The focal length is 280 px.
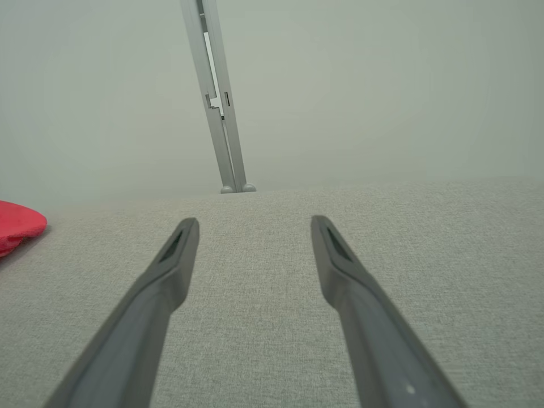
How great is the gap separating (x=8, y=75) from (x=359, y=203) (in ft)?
3.242

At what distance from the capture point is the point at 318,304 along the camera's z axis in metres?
0.254

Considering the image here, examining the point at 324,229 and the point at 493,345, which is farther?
the point at 493,345

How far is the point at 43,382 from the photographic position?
0.211 meters

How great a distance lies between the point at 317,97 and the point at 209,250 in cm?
52.3

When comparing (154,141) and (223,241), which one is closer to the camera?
(223,241)

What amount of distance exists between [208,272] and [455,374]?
0.224m

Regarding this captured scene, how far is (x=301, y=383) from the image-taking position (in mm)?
199

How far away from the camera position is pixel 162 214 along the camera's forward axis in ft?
1.440

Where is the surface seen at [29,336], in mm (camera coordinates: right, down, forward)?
(-243, 133, 251)

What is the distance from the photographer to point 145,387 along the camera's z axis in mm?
60

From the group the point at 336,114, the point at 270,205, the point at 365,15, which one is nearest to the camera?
the point at 270,205

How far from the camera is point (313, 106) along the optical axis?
712 millimetres

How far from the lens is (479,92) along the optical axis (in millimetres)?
680

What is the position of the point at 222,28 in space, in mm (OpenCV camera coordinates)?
(-115, -410, 639)

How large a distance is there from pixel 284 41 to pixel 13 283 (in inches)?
26.89

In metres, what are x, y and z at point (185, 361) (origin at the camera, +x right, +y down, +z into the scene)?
(-0.069, 0.127, 0.218)

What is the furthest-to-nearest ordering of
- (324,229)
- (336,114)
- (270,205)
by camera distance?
(336,114) > (270,205) > (324,229)

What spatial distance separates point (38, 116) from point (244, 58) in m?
0.641

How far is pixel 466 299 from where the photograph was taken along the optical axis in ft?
0.812

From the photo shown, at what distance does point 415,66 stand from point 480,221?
18.46 inches

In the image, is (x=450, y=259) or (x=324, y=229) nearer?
(x=324, y=229)

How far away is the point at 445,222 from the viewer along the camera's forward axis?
34.5 centimetres
